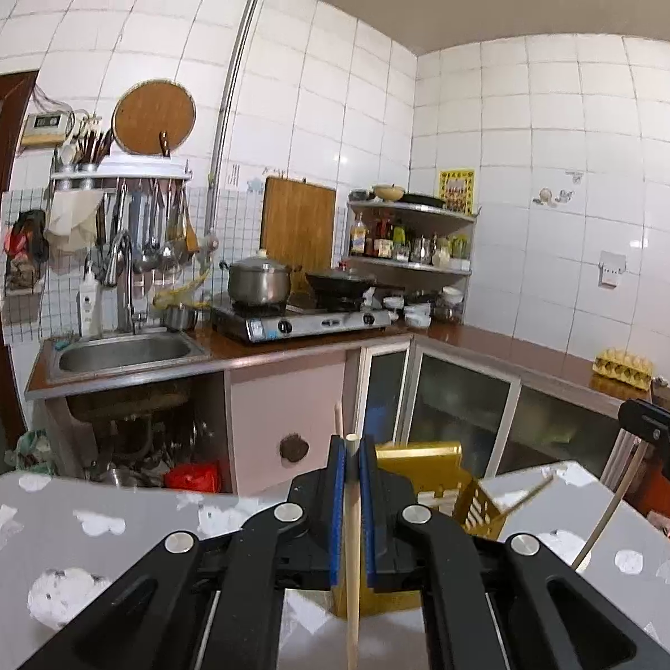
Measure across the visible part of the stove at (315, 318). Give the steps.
Real span ≈ 76.9 cm
Edge pixels: (211, 318), (389, 318)
Span in pixels = 389 − 211 = 178 px
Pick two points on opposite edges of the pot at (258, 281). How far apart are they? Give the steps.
Real span ≈ 24.3 cm
Edge pixels: (227, 290), (289, 271)
Span in pixels = √((289 − 227)² + (290 − 271)²) = 65 px
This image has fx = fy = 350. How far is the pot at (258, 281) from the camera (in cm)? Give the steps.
Distance = focal length × real span / span in pixels = 350 × 24.3 / 65 = 130.8 cm
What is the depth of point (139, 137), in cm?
100.5
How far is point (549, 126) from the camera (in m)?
1.389
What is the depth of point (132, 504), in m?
0.381
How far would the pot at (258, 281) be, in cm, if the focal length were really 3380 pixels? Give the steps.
Distance = focal length × real span / span in pixels = 3380 × 24.3 / 65 = 1263.6 cm
